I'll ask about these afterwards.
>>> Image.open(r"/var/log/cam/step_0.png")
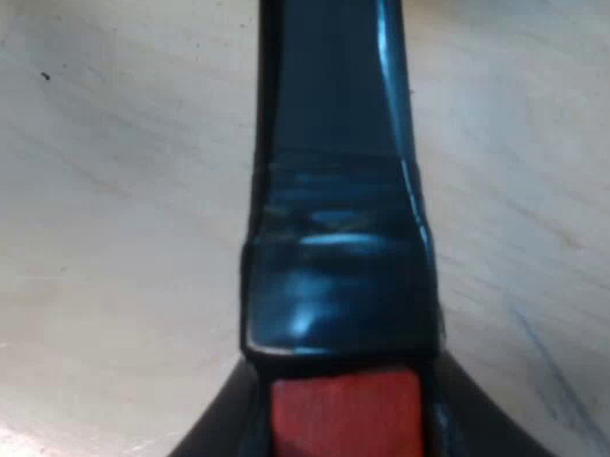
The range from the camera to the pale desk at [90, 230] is 25 centimeters.
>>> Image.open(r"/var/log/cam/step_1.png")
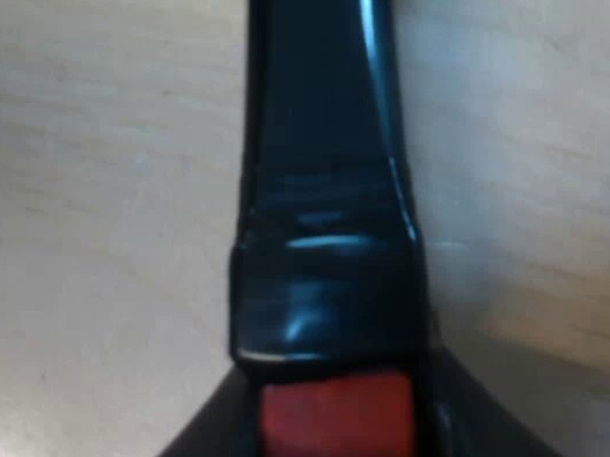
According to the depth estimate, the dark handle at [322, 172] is 9 centimeters from the camera.
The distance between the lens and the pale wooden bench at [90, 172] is 14 centimeters.
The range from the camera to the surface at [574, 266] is 13 centimeters.
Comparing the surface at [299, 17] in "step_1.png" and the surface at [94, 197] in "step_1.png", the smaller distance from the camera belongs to the surface at [299, 17] in "step_1.png".
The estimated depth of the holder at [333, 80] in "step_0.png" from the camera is 10 centimeters.
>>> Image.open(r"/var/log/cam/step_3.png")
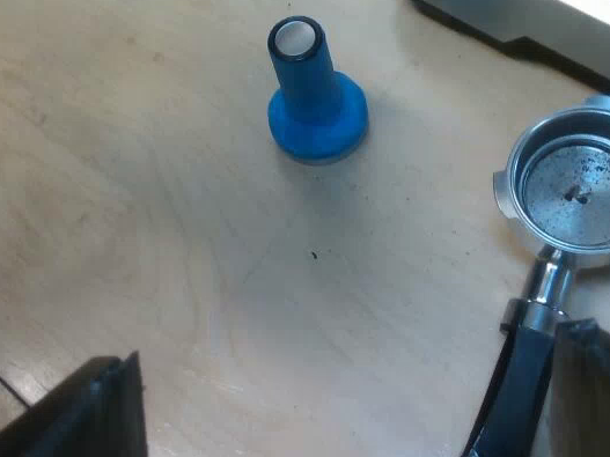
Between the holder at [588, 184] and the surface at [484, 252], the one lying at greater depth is the surface at [484, 252].
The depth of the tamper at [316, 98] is 33 centimeters.
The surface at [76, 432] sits 8 centimeters from the camera.
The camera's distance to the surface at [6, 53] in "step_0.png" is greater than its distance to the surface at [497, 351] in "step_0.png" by 4 centimeters.
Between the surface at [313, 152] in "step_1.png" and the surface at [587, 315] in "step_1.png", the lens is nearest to the surface at [313, 152] in "step_1.png".
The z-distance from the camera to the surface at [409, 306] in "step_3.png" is 32 centimeters.
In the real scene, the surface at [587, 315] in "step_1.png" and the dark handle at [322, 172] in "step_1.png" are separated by 6 centimeters, point to point.
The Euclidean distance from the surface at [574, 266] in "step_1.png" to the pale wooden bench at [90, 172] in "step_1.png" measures 10 centimeters.
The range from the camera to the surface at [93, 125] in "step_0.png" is 26 centimeters.
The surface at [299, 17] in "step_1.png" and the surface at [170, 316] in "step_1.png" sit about 6 centimeters from each other.
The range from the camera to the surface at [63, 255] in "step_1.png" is 14 centimeters.
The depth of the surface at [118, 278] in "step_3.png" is 35 centimeters.
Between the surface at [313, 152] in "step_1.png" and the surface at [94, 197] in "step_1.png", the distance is 6 centimeters.
